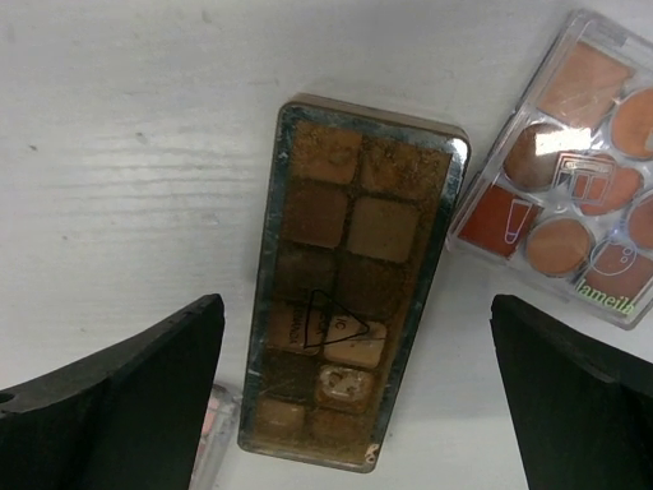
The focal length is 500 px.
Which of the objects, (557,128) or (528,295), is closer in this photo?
(557,128)

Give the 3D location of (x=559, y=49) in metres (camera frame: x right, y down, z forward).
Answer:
(0.060, -0.050, 0.123)

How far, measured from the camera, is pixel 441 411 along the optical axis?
18.2 centimetres

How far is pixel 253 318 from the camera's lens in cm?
16.4

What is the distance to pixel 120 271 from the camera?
0.171 metres

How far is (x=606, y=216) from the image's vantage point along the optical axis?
0.137m

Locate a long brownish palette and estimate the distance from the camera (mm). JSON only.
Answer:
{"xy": [352, 350], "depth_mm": 164}

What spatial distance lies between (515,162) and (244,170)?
3.06 inches

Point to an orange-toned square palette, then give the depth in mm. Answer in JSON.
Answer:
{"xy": [611, 166], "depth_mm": 132}

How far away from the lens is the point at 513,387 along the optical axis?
0.127 m

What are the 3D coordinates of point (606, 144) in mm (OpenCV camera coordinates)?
(76, -27, 131)

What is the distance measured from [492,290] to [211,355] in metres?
0.088

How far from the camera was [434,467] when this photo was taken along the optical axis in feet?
0.640

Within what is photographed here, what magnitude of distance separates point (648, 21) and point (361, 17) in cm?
7.3

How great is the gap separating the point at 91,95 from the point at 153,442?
0.320ft

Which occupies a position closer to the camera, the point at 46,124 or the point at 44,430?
the point at 44,430

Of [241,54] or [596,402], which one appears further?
[241,54]

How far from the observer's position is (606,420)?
78 millimetres

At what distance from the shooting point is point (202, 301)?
14.3 cm
